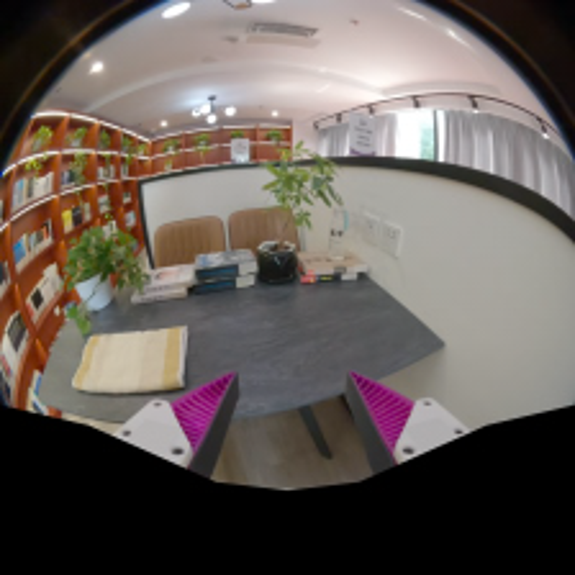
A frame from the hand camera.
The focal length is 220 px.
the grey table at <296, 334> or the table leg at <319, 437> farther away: The table leg
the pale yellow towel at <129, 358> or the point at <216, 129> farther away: The point at <216, 129>
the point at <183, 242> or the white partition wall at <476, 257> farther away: The point at <183, 242>
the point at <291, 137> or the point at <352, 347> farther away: The point at <291, 137>
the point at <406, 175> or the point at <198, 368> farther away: The point at <406, 175>
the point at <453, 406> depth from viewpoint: 421mm
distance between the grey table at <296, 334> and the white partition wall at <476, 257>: 474mm
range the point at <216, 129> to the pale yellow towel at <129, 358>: 5025mm
